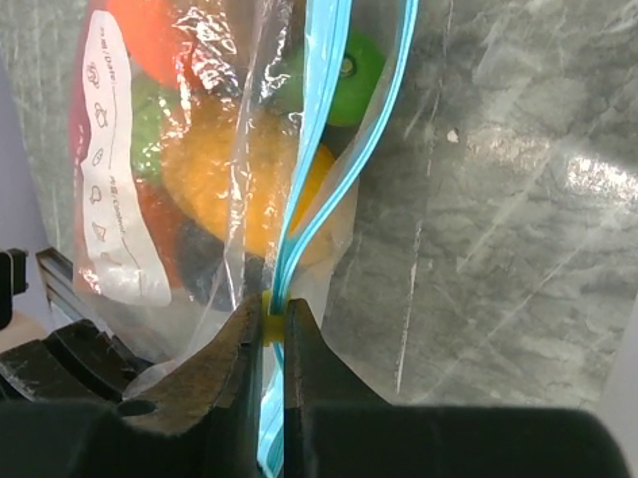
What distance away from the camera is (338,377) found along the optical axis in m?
0.089

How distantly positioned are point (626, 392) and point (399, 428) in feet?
0.692

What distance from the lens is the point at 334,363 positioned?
0.096m

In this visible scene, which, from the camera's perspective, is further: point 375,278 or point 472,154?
point 375,278

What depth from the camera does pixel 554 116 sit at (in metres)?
0.189

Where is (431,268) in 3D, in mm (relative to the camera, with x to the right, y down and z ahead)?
(52, 14, 249)

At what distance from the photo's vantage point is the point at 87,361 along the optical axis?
0.233 meters

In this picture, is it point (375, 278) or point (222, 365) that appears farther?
point (375, 278)

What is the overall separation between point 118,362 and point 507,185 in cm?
18.5

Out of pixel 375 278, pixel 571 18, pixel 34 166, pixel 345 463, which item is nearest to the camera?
pixel 345 463

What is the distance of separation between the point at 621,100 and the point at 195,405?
0.544 feet

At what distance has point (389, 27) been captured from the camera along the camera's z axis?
22.1cm

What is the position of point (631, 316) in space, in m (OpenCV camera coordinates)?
(0.112, 0.028, 0.194)

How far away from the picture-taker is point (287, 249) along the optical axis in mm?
140

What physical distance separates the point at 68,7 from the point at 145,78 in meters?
0.260

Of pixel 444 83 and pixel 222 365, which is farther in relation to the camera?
pixel 444 83

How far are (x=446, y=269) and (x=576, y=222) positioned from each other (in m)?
0.062

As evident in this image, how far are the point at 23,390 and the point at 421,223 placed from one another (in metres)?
0.184

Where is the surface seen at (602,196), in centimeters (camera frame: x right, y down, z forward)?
(9.8, -1.5, 18.8)

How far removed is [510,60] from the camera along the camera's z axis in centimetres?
19.3

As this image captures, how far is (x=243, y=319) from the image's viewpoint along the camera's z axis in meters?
0.124

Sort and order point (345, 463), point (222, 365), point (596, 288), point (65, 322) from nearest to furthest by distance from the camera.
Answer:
point (345, 463)
point (222, 365)
point (596, 288)
point (65, 322)

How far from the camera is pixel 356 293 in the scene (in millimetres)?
290
